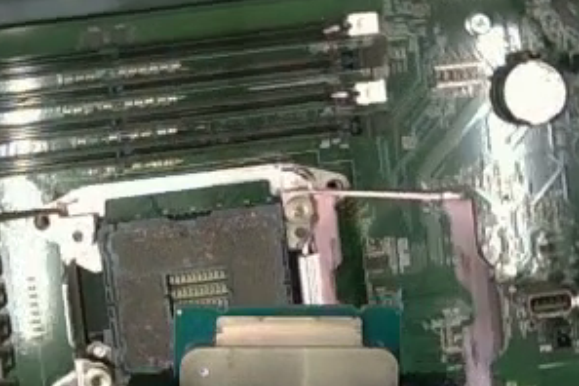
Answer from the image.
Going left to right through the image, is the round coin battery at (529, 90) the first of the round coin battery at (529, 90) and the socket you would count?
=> no
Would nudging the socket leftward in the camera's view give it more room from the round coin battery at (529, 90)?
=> yes
